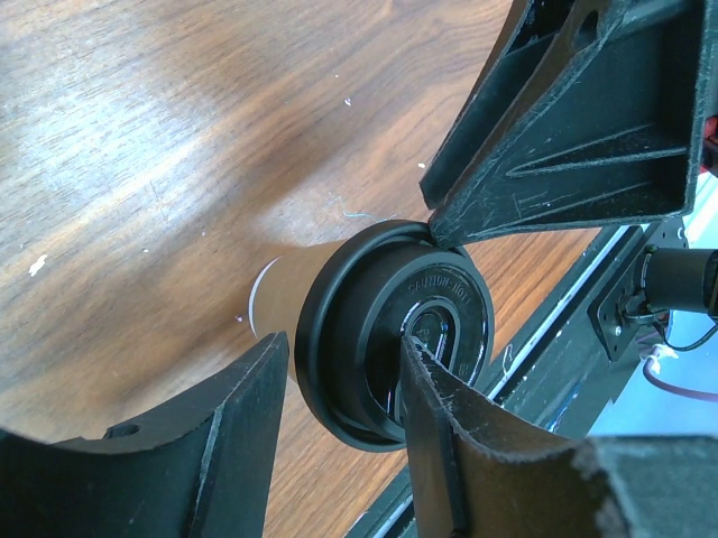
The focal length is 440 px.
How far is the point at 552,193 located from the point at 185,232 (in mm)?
161

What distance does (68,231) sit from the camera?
181mm

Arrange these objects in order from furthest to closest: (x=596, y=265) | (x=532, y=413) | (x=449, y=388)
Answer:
(x=596, y=265), (x=532, y=413), (x=449, y=388)

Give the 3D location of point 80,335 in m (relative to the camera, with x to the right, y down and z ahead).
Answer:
(-0.123, 0.027, 0.186)

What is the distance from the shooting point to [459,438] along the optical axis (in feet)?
0.222

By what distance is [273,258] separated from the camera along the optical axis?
0.233 m

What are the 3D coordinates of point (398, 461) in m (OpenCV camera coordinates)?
(0.022, 0.127, 0.293)

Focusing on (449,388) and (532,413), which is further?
(532,413)

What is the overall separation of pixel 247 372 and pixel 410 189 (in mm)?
201

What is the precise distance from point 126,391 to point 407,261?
0.145 meters

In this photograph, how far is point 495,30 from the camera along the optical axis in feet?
1.041

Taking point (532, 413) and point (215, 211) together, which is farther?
point (532, 413)

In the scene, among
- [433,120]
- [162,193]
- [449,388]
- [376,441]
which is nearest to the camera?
[449,388]

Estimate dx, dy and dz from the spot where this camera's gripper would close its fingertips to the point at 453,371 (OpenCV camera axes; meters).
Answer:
(0.042, 0.014, 0.023)

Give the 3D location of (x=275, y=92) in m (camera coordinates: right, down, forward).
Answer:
(-0.047, -0.094, 0.227)

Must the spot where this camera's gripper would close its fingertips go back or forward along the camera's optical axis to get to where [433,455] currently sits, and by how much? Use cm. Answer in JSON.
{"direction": "back", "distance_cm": 7.0}

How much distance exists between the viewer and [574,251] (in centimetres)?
39.6

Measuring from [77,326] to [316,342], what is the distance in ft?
0.381

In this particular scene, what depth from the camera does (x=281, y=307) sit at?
17.8 centimetres

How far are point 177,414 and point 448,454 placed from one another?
0.164 feet

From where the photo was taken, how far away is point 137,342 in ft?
0.652

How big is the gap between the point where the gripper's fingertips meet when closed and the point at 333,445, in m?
0.140

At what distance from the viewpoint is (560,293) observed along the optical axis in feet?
1.282

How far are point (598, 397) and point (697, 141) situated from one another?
0.372 metres

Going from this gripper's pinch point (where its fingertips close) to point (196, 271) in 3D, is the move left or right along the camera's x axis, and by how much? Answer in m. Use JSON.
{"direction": "left", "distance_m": 0.074}

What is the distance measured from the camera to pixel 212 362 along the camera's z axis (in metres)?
0.219
